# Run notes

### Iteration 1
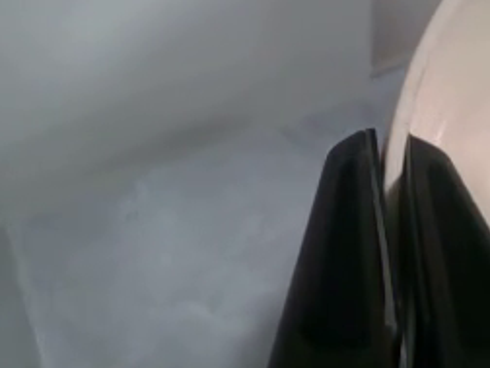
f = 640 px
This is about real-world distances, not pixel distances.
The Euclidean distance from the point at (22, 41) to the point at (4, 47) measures 9 millimetres.

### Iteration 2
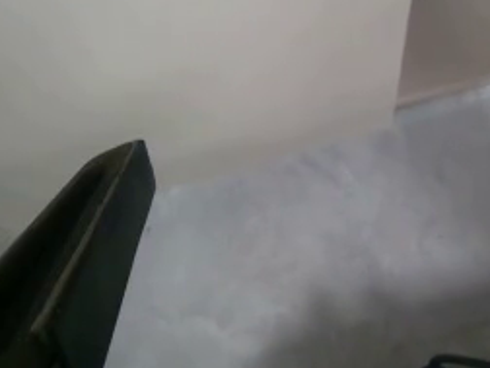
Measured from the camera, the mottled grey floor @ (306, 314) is 718 millimetres away.
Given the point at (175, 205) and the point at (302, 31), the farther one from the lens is the point at (175, 205).
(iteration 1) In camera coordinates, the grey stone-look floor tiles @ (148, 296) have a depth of 734 millimetres.
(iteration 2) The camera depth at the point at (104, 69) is 390 millimetres.
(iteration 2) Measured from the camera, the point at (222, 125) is 532 millimetres away.
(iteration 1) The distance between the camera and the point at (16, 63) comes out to 373 millimetres.
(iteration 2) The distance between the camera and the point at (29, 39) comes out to 342 millimetres.
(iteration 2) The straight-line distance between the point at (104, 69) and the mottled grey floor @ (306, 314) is 421 millimetres.
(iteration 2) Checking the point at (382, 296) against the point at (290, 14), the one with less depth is the point at (290, 14).
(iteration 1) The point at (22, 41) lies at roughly 355 millimetres from the camera.
